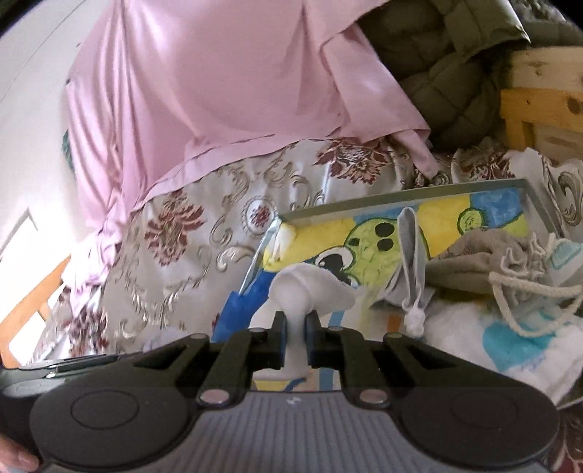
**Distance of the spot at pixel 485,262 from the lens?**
5.7 inches

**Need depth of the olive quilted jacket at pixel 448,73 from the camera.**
13.0 inches

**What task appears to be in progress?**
Handling small fabric items at a box

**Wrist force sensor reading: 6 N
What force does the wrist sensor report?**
The wrist sensor reports a force of 6 N.

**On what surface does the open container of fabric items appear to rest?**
It appears to rest on a patterned, silvery-beige fabric cover.

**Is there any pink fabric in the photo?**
Yes, there is.

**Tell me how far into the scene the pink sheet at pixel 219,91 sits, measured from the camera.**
26.5 inches

